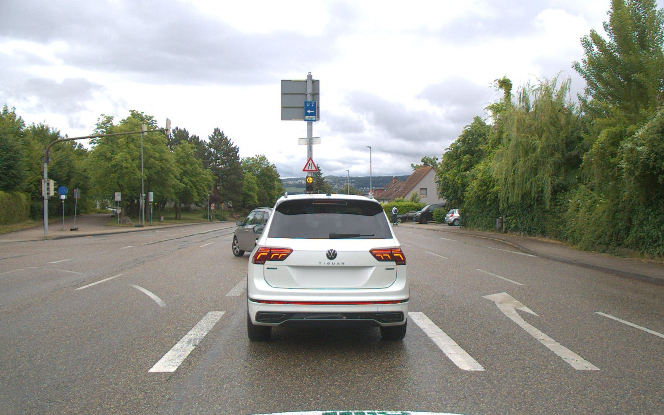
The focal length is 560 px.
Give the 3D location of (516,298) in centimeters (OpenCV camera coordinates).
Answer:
(305, 154, 952)

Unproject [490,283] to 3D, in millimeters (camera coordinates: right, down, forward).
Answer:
(3117, 1549, 11391)

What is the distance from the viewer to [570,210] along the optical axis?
22.1 meters

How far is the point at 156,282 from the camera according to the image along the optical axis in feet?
38.5

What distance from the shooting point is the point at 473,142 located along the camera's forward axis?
134 ft

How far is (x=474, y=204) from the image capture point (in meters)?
38.4

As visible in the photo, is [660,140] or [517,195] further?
[517,195]

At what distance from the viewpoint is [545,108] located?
26495 millimetres

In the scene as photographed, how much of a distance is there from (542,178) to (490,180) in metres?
8.28

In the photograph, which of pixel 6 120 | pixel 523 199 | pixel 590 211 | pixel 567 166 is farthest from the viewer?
pixel 6 120

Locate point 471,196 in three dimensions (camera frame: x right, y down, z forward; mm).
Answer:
(8535, -470, 35597)

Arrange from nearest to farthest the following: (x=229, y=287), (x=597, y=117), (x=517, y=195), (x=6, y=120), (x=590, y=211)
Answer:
(x=229, y=287) → (x=597, y=117) → (x=590, y=211) → (x=517, y=195) → (x=6, y=120)

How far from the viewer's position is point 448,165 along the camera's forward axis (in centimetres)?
4297

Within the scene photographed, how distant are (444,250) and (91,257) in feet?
40.5

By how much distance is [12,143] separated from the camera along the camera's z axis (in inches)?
1563

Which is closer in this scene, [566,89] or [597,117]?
[597,117]

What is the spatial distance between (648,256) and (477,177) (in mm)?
18014

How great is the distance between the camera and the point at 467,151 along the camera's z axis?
41270 mm

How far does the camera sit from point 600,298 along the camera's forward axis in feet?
31.9

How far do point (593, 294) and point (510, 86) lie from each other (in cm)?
2569

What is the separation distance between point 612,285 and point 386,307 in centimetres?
805

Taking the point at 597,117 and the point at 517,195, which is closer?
the point at 597,117

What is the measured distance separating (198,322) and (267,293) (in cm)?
238
